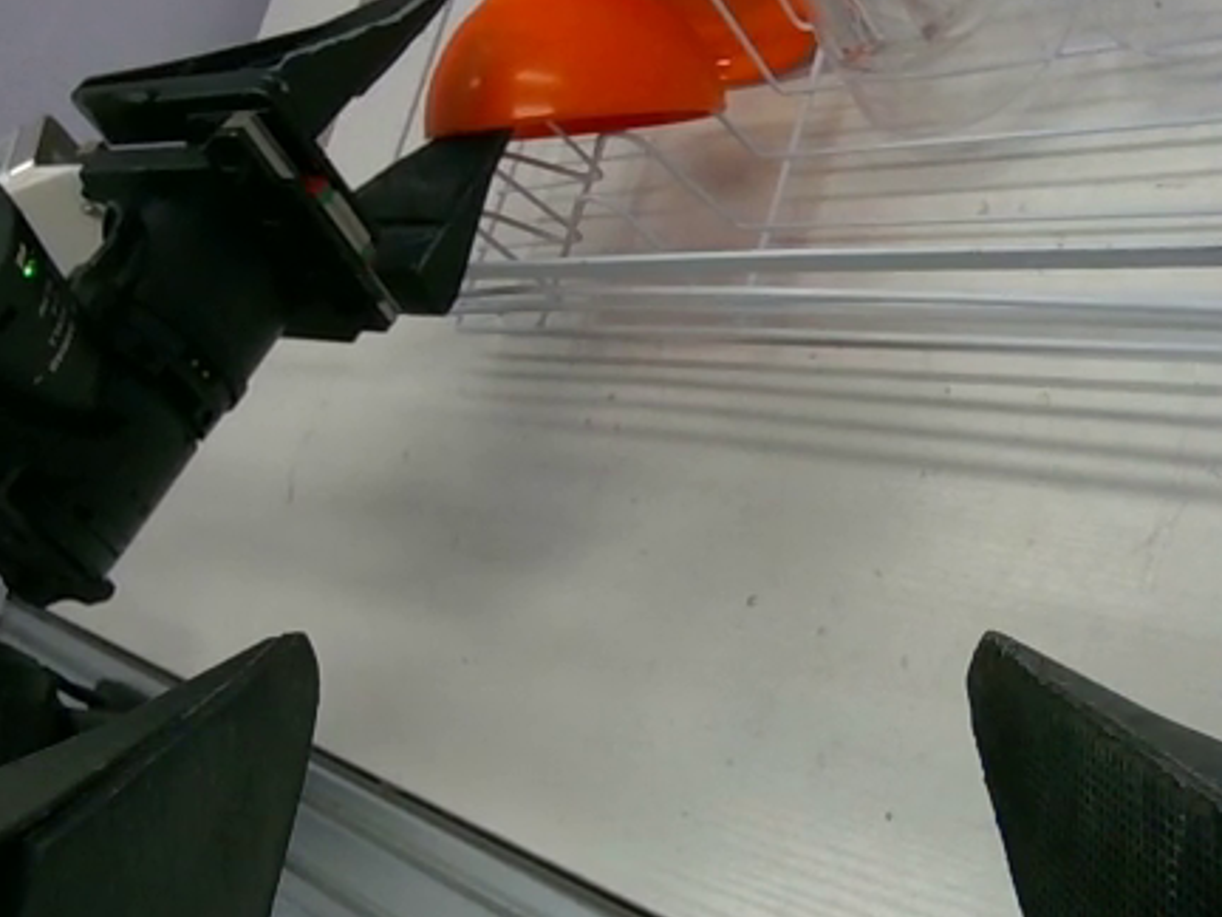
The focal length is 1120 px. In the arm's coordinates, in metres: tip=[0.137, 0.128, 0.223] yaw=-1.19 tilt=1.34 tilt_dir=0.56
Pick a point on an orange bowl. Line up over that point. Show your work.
Orange bowl: pixel (569, 49)
Going straight down, the gripper lands at: (1125, 794)
Offset right in the image: about -0.105 m
Offset up in the image: about 0.240 m
Image right, in the arm's axes = (cos(yaw), sin(yaw)) = (cos(-1.19), sin(-1.19)) = (0.372, -0.928)
Image up, in the arm's axes = (-sin(yaw), cos(yaw)) = (0.928, 0.372)
Move = offset right * image right + offset up * image up = -0.105 * (0.372, -0.928) + 0.240 * (0.928, 0.372) = (0.184, 0.187) m
Goal = tip + move = (0.137, 0.128) + (0.184, 0.187) = (0.321, 0.315) m
Distance to move = sqrt(0.184^2 + 0.187^2) = 0.262 m
Lined up before moving (within 0.02 m)? 0.262 >= 0.02, so no
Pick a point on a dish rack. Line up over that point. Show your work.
Dish rack: pixel (1147, 205)
Going straight down, the gripper lands at: (1125, 794)
Offset right in the image: about 0.036 m
Offset up in the image: about 0.177 m
Image right, in the arm's axes = (cos(yaw), sin(yaw)) = (cos(-1.19), sin(-1.19)) = (0.372, -0.928)
Image up, in the arm's axes = (-sin(yaw), cos(yaw)) = (0.928, 0.372)
Move = offset right * image right + offset up * image up = 0.036 * (0.372, -0.928) + 0.177 * (0.928, 0.372) = (0.178, 0.032) m
Goal = tip + move = (0.137, 0.128) + (0.178, 0.032) = (0.315, 0.160) m
Distance to move = sqrt(0.178^2 + 0.032^2) = 0.181 m
Lined up before moving (within 0.02 m)? 0.181 >= 0.02, so no
